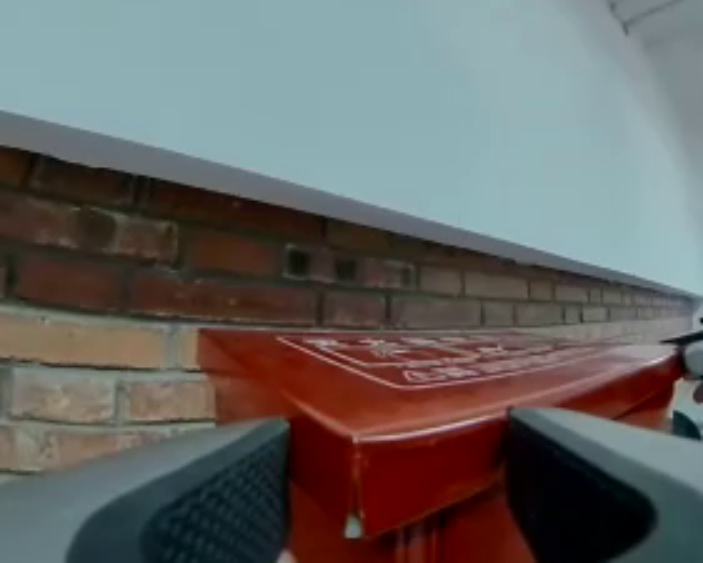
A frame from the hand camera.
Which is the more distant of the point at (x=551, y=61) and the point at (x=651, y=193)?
the point at (x=651, y=193)
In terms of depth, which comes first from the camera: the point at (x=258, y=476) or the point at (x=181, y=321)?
the point at (x=258, y=476)
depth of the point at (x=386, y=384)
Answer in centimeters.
14.1 cm
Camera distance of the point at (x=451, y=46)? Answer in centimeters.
52.2 cm
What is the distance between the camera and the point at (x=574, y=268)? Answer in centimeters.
80.7 cm
